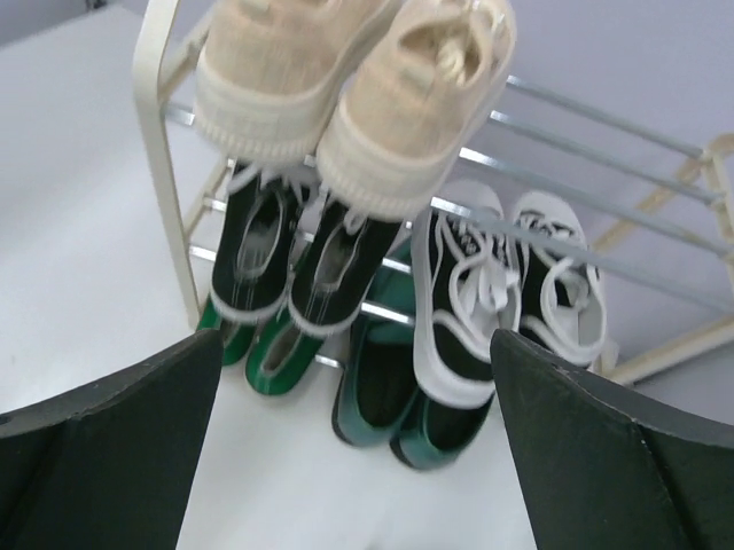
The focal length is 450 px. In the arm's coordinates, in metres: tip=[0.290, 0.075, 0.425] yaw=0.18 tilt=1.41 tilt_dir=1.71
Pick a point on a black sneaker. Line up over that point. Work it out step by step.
Black sneaker: pixel (337, 268)
Spot straight below the gripper: (258, 480)
Gap right in the picture: about 0.028 m
Gap up in the picture: about 0.135 m
Picture right, in the arm's axes = (cos(yaw), sin(yaw)) = (cos(0.18), sin(0.18)) = (0.984, 0.179)
Picture up, in the arm's axes = (-sin(yaw), cos(yaw)) = (-0.179, 0.984)
Move = gap right * picture right + gap up * picture up = 0.028 * (0.984, 0.179) + 0.135 * (-0.179, 0.984) = (0.003, 0.138) m
Target = tip + move = (0.290, 0.075) + (0.003, 0.138) = (0.293, 0.213) m
Distance to move = sqrt(0.003^2 + 0.138^2) = 0.138 m
Already lined up (within 0.02 m)? 0.138 >= 0.02, so no
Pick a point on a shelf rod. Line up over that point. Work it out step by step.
Shelf rod: pixel (533, 91)
Spot straight below the gripper: (258, 480)
Gap right in the picture: about 0.180 m
Gap up in the picture: about 0.291 m
Picture right, in the arm's axes = (cos(yaw), sin(yaw)) = (cos(0.18), sin(0.18)) = (0.984, 0.179)
Picture up, in the arm's axes = (-sin(yaw), cos(yaw)) = (-0.179, 0.984)
Move = gap right * picture right + gap up * picture up = 0.180 * (0.984, 0.179) + 0.291 * (-0.179, 0.984) = (0.125, 0.319) m
Target = tip + move = (0.290, 0.075) + (0.125, 0.319) = (0.415, 0.394) m
Distance to move = sqrt(0.125^2 + 0.319^2) = 0.343 m
Already lined up (within 0.02 m)? 0.343 >= 0.02, so no
